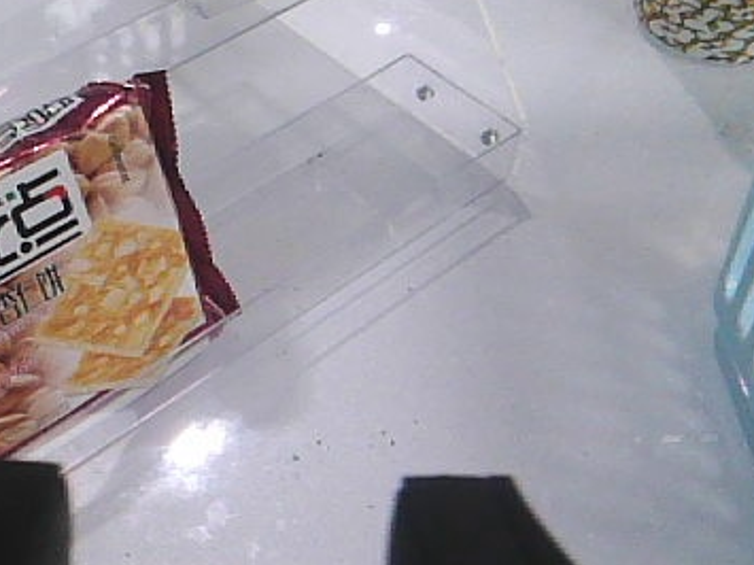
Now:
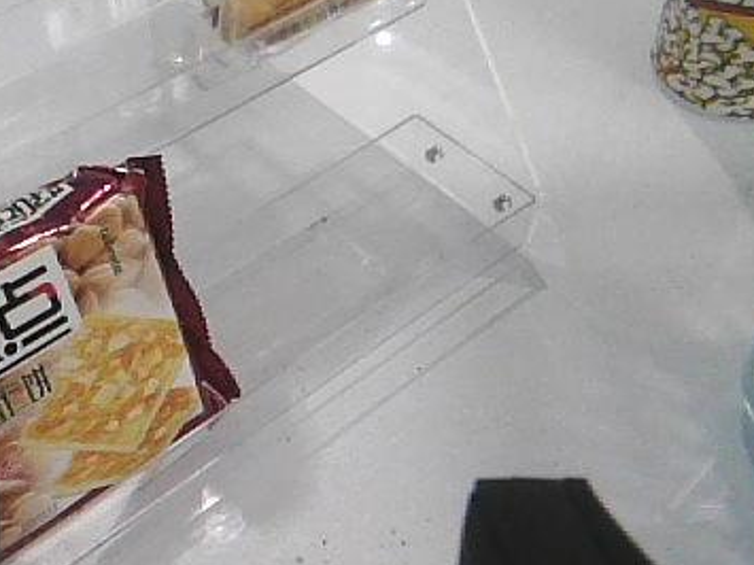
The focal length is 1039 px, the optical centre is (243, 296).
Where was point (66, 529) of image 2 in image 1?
[78, 427]
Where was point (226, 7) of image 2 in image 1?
out of view
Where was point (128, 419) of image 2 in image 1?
[134, 325]
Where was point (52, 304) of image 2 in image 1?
[64, 207]
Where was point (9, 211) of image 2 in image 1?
[23, 120]
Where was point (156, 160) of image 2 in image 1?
[160, 75]
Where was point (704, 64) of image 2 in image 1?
[684, 8]
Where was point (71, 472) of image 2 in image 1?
[81, 372]
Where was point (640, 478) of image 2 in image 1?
[616, 386]
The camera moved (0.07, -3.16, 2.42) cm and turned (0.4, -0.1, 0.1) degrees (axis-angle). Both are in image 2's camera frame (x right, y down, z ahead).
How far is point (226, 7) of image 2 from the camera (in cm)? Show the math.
Same point in image 1: out of view, so can't triangulate
Depth by eye ~ 40.7 cm
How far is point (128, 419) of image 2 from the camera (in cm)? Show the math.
Same point in image 1: (134, 325)
Lens distortion: small
With the camera's turn undone = (134, 325) rotated by (-0.4, 0.1, -0.1) degrees = (136, 332)
Disparity in y = 332 - 419 = -87 px
Pixels from centre = 332 - 296 = 36 px
Depth = (focal length * move down - pixels from centre * move ahead) / disparity = (1039 * (-3.16) - 36 * 2.42) / (-87) = (-3283.24 - 87.12) / (-87) = -3370.36 / (-87) = 38.7 cm
